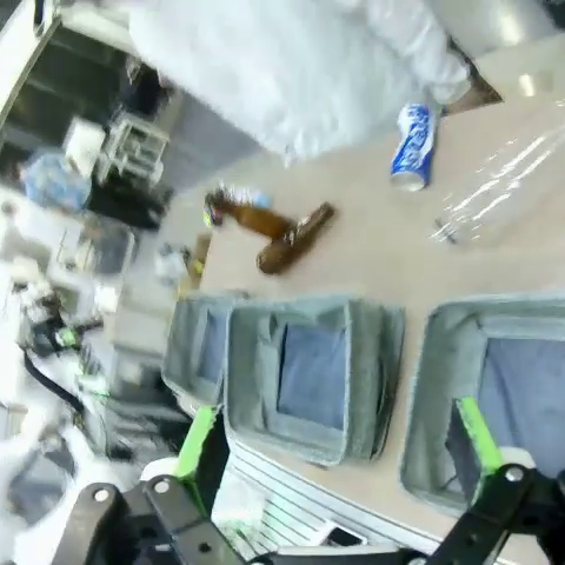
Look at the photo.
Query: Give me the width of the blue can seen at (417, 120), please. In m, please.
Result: approx. 0.050 m
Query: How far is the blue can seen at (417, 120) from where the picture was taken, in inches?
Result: approx. 23.8 in
